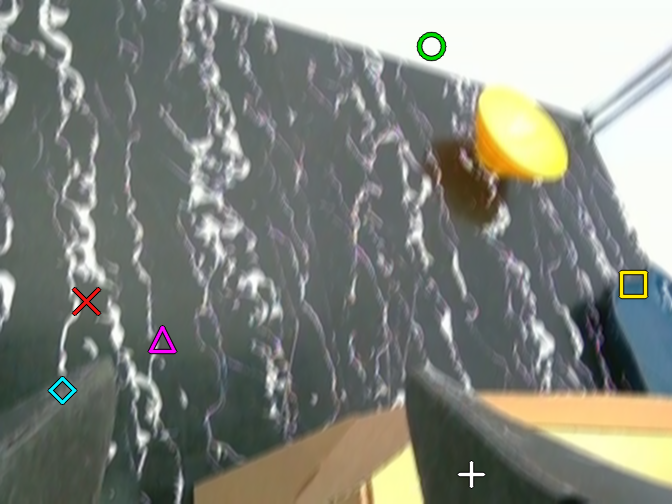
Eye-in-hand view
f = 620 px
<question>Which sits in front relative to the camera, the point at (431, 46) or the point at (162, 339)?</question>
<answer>the point at (162, 339)</answer>
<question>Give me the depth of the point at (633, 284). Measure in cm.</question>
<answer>72.1 centimeters</answer>
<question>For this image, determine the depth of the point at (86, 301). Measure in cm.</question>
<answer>39.6 centimeters</answer>
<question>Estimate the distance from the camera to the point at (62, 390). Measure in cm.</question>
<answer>11.4 centimeters</answer>
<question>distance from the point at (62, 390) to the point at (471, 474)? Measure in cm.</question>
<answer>7.7 centimeters</answer>
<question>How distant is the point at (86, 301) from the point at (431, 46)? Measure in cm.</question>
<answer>55.8 centimeters</answer>
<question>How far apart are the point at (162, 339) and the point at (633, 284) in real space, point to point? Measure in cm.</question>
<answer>54.5 centimeters</answer>
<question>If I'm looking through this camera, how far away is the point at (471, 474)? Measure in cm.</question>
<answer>9.8 centimeters</answer>
